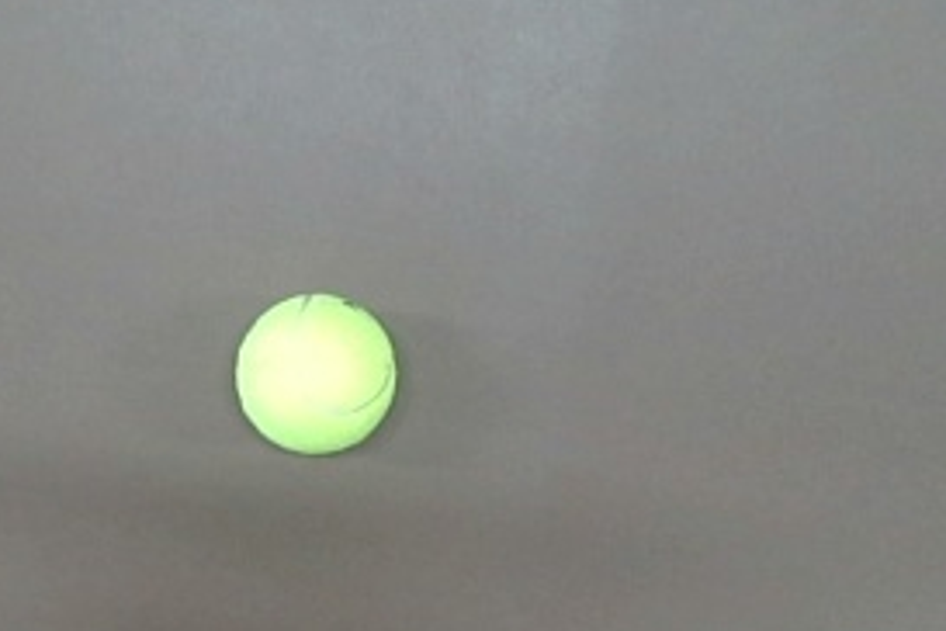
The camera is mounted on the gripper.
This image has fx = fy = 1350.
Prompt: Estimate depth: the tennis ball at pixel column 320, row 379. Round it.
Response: Its depth is about 0.54 m.

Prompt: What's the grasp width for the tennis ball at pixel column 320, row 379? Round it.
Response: 0.06 m, roughly.

